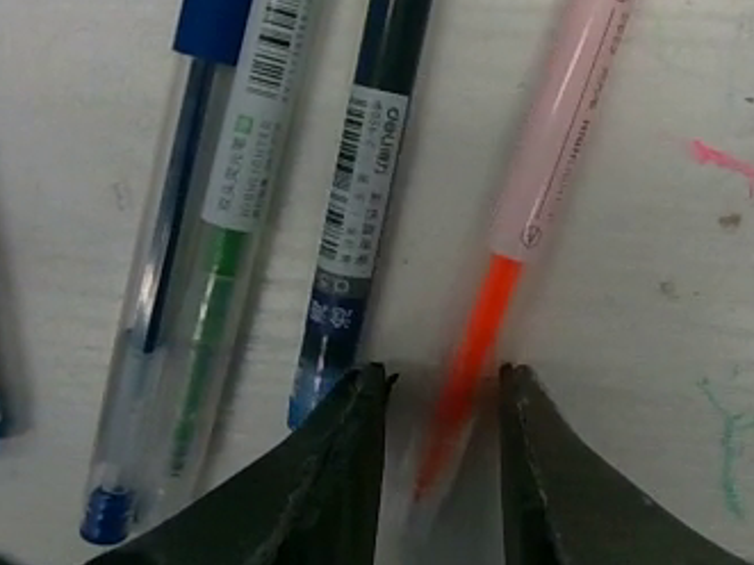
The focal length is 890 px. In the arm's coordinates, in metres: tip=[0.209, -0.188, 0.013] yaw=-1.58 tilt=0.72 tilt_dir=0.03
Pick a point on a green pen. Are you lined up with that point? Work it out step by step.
Green pen: at (274, 33)
Going straight down, the gripper lands at: (455, 387)
Offset right in the image ~ -0.027 m
Offset up in the image ~ 0.058 m
Image right, in the arm's axes = (cos(yaw), sin(yaw)) = (cos(-1.58), sin(-1.58)) = (-0.009, -1.000)
Image up, in the arm's axes = (-sin(yaw), cos(yaw)) = (1.000, -0.009)
Move = offset right * image right + offset up * image up = -0.027 * (-0.009, -1.000) + 0.058 * (1.000, -0.009) = (0.058, 0.026) m
New position = tip + move = (0.209, -0.188) + (0.058, 0.026) = (0.267, -0.162) m
Distance to move = sqrt(0.058**2 + 0.026**2) = 0.064 m
Lined up (within 0.02 m)? 0.064 >= 0.02, so no
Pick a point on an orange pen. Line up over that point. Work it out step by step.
Orange pen: at (570, 55)
Going straight down, the gripper lands at: (455, 387)
Offset right in the image ~ 0.019 m
Offset up in the image ~ 0.055 m
Image right, in the arm's axes = (cos(yaw), sin(yaw)) = (cos(-1.58), sin(-1.58)) = (-0.009, -1.000)
Image up, in the arm's axes = (-sin(yaw), cos(yaw)) = (1.000, -0.009)
Move = offset right * image right + offset up * image up = 0.019 * (-0.009, -1.000) + 0.055 * (1.000, -0.009) = (0.055, -0.019) m
New position = tip + move = (0.209, -0.188) + (0.055, -0.019) = (0.264, -0.207) m
Distance to move = sqrt(0.055**2 + (-0.019)**2) = 0.058 m
Already lined up (within 0.02 m)? 0.058 >= 0.02, so no
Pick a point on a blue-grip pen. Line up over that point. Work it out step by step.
Blue-grip pen: at (194, 124)
Going straight down, the gripper lands at: (455, 387)
Offset right in the image ~ -0.040 m
Offset up in the image ~ 0.044 m
Image right, in the arm's axes = (cos(yaw), sin(yaw)) = (cos(-1.58), sin(-1.58)) = (-0.009, -1.000)
Image up, in the arm's axes = (-sin(yaw), cos(yaw)) = (1.000, -0.009)
Move = offset right * image right + offset up * image up = -0.040 * (-0.009, -1.000) + 0.044 * (1.000, -0.009) = (0.044, 0.040) m
New position = tip + move = (0.209, -0.188) + (0.044, 0.040) = (0.253, -0.148) m
Distance to move = sqrt(0.044**2 + 0.040**2) = 0.059 m
Already lined up (within 0.02 m)? 0.059 >= 0.02, so no
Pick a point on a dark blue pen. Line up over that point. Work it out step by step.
Dark blue pen: at (388, 55)
Going straight down, the gripper lands at: (455, 387)
Offset right in the image ~ -0.009 m
Offset up in the image ~ 0.054 m
Image right, in the arm's axes = (cos(yaw), sin(yaw)) = (cos(-1.58), sin(-1.58)) = (-0.009, -1.000)
Image up, in the arm's axes = (-sin(yaw), cos(yaw)) = (1.000, -0.009)
Move = offset right * image right + offset up * image up = -0.009 * (-0.009, -1.000) + 0.054 * (1.000, -0.009) = (0.054, 0.009) m
New position = tip + move = (0.209, -0.188) + (0.054, 0.009) = (0.263, -0.179) m
Distance to move = sqrt(0.054**2 + 0.009**2) = 0.055 m
Already lined up (within 0.02 m)? 0.055 >= 0.02, so no
